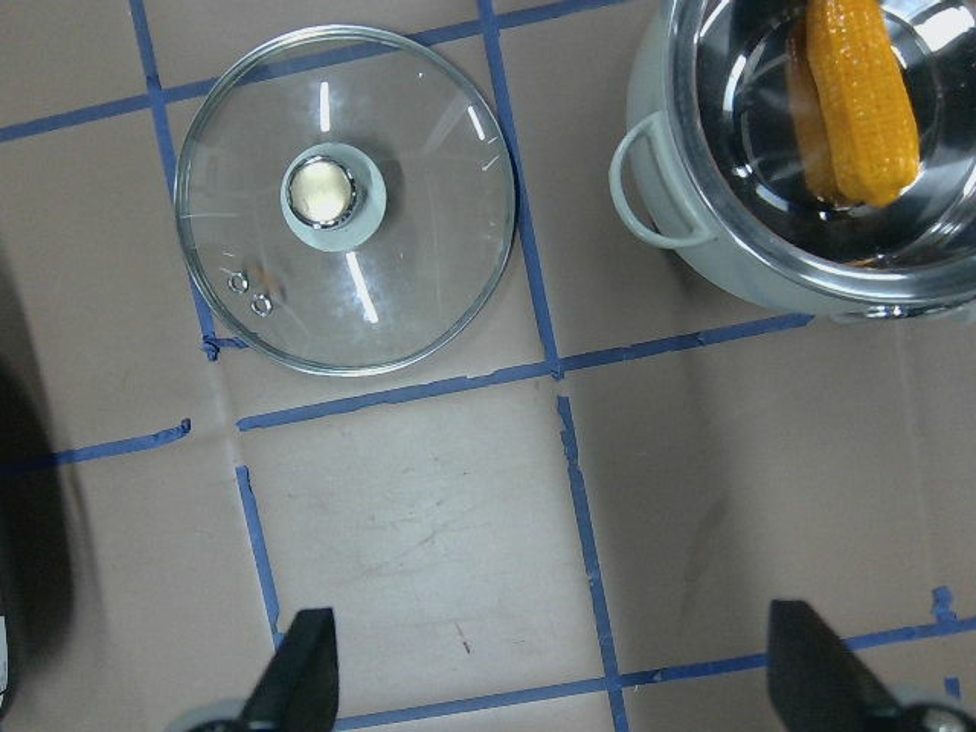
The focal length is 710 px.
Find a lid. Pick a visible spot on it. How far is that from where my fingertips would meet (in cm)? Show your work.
Where the fingertips would meet: at (546, 621), depth ≈ 16.0 cm
Lid: at (346, 186), depth ≈ 43.7 cm
Ahead = object depth - fingertip depth = 43.7 - 16.0 = 27.7 cm
Right of the fingertips ≈ -10.3 cm
Down from the fingertips ≈ -16.9 cm
Total distance = √(ahead² + right² + down²) = √(27.7² + (-10.3)² + (-16.9)²) = 34.0 cm
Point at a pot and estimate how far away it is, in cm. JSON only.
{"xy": [740, 144], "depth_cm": 43.7}
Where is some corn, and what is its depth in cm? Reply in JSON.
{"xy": [870, 118], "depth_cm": 38.9}
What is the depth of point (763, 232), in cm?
35.9
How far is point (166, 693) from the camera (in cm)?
54.1
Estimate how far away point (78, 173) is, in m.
0.504
